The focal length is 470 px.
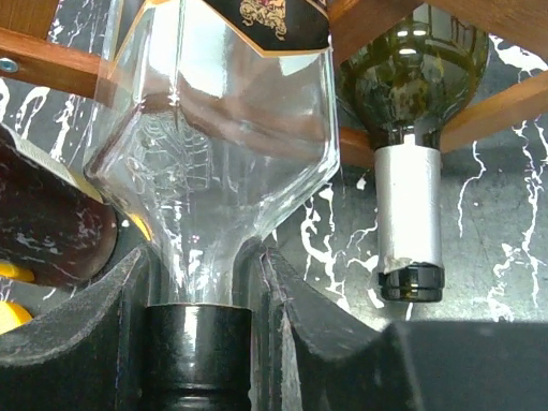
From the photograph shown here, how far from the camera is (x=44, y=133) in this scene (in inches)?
13.61

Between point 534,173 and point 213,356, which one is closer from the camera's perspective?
point 213,356

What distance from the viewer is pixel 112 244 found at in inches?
11.74

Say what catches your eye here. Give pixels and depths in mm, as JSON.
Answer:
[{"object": "wine bottle", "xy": [225, 133], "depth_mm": 117}, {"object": "black cap", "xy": [193, 364], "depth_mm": 107}]

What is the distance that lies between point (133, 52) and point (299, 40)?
0.048 meters

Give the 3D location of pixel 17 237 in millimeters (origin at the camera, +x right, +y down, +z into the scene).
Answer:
(-132, 17, 227)

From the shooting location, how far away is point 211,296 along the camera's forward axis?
0.117 metres

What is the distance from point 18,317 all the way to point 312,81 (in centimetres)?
25.1

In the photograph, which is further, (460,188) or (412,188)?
(460,188)

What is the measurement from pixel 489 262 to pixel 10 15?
0.249 m

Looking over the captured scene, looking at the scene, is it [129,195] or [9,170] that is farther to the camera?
[9,170]

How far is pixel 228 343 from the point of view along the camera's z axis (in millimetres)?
111

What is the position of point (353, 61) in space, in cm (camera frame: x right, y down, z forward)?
(3.7, -6.7, 22.1)

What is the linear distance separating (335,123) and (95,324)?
0.090 metres

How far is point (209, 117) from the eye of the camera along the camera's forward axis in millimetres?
115

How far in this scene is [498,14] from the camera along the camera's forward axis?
0.467 feet

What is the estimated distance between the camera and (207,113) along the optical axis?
4.52 inches

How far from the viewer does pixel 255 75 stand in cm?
12.5
